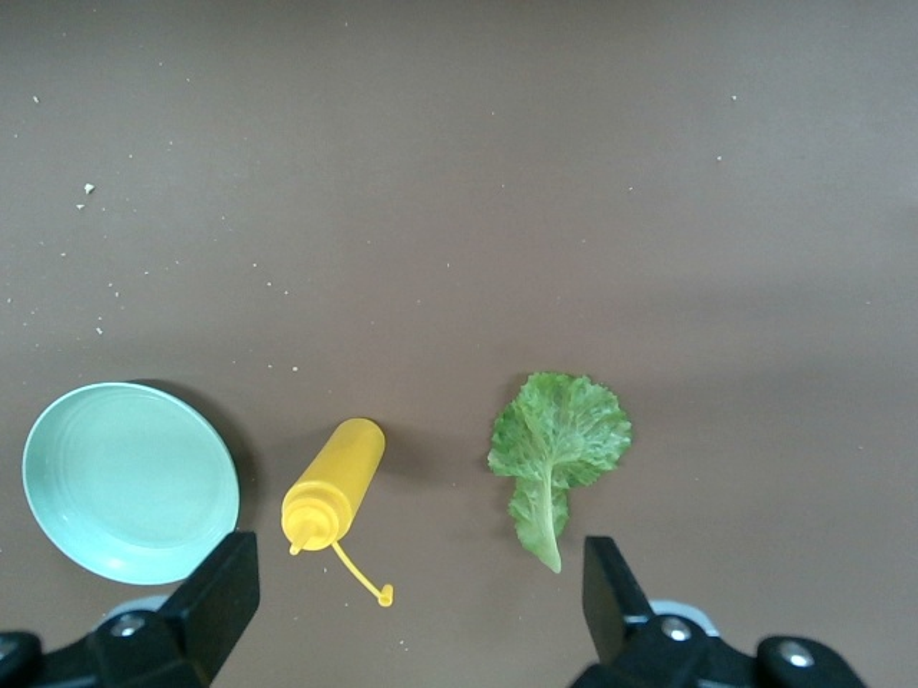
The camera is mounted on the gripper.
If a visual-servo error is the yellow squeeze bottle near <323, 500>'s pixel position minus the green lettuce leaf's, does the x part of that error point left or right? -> left
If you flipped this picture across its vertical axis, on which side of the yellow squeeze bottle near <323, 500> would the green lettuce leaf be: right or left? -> left
